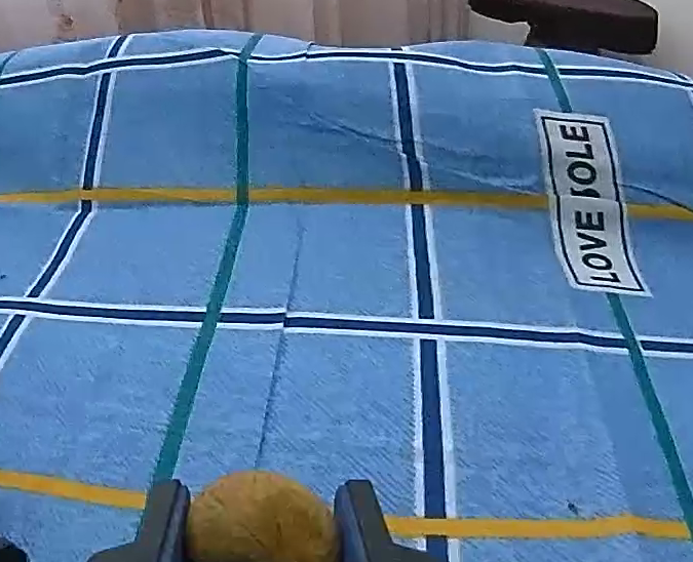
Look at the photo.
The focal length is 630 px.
Q1. How far off is the table at x=506, y=409 from whoever took this picture, in m?
A1. Close to 0.187 m.

Q2. How far off is the white label reading LOVE IOLE at x=593, y=206 from whoever took this picture, in m?
A2. Close to 0.266 m.

Q3. How far off is pixel x=633, y=298 from whoever took this picture, in m?
A3. Close to 0.235 m.

Q4. How far off is pixel x=146, y=134 from whoever took this picture, in m?
A4. Close to 0.294 m.

Q5. How far off is the dark round stool at x=563, y=11 from whoever took this picture, in m?
A5. Close to 1.678 m.

